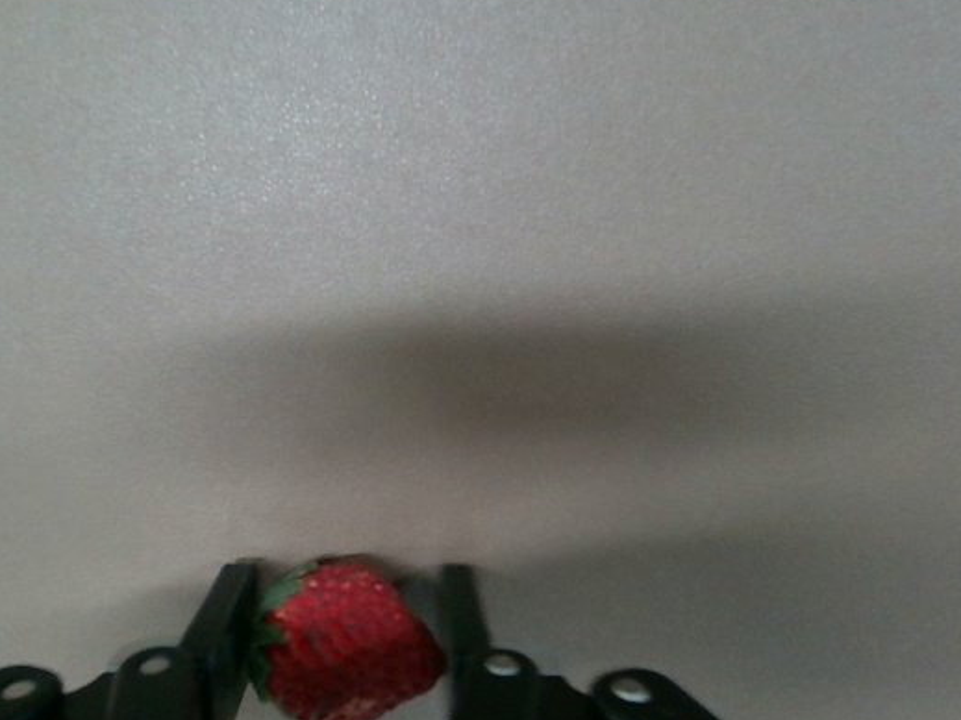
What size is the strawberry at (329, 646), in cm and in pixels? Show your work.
Real span ≈ 3.2 cm
Edges: (255, 687), (404, 607)
Span in pixels = sqrt((404 - 255)^2 + (687 - 607)^2) = 169 px
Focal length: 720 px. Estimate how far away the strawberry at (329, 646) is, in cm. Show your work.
Depth = focal length * real span / span in pixels = 720 * 3.2 / 169 = 13.6 cm
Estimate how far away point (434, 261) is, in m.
0.144
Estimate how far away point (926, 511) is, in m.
0.141
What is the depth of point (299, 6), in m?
0.140
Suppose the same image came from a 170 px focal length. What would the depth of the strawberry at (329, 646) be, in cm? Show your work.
Depth = focal length * real span / span in pixels = 170 * 3.2 / 169 = 3.2 cm
